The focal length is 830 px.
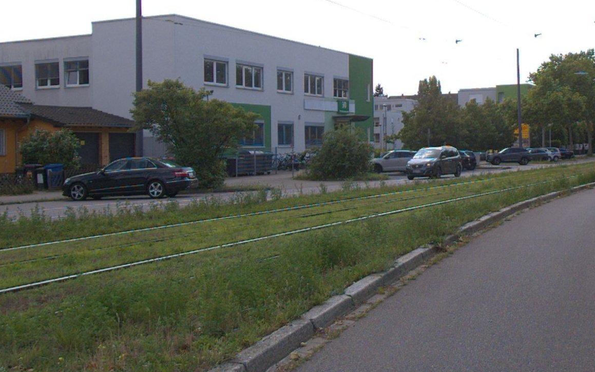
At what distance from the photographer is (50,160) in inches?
1455

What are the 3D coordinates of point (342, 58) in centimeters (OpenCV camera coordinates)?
(380, -1035, 7003)

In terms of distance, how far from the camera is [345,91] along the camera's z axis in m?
71.1

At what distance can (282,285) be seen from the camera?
7.58m

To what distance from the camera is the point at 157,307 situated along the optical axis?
22.2 feet

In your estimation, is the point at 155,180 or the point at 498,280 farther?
the point at 155,180

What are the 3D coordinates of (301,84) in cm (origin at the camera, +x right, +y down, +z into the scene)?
(28, -746, 6368)

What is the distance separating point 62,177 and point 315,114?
3238 centimetres

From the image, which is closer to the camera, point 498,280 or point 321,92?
point 498,280

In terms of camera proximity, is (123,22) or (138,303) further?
(123,22)

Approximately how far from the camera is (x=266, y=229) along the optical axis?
15.5 m

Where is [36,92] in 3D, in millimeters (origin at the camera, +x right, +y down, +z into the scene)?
(-17057, -5879, 55657)

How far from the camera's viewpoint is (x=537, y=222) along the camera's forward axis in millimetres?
15646

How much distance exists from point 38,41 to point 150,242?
45.2 meters

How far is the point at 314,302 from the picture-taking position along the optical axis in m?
7.23

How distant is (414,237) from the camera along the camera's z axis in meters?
11.2

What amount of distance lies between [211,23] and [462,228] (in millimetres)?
42155

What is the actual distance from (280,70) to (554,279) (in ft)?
173

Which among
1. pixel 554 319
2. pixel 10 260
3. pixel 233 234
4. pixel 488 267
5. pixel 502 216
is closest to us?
pixel 554 319

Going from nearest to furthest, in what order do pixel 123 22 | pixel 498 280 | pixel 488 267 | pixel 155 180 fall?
pixel 498 280, pixel 488 267, pixel 155 180, pixel 123 22

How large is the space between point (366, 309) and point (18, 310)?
3.40 m

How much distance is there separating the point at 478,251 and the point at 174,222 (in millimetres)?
8018

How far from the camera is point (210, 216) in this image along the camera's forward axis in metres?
18.9
